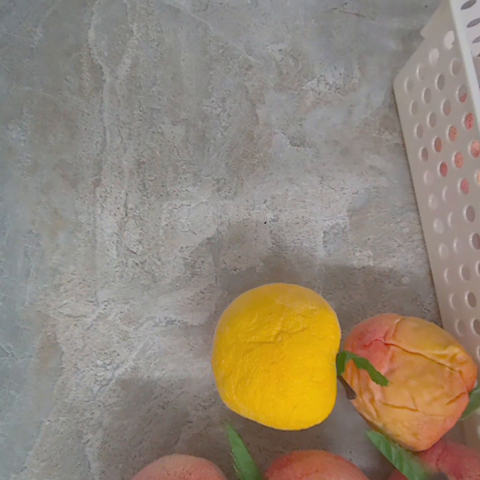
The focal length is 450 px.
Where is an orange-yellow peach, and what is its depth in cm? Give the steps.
Location: (411, 349)
Edge pixels: (371, 425), (437, 326)
Apparent size = sqrt((437 - 371)**2 + (425 - 326)**2) = 119 px
Actual size ~ 6.1 cm
Depth = focal length * actual size / apparent size = 450 * 6.1 / 119 = 23.1 cm
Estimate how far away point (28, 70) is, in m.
0.275
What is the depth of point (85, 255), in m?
0.263
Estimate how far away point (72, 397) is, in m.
0.250
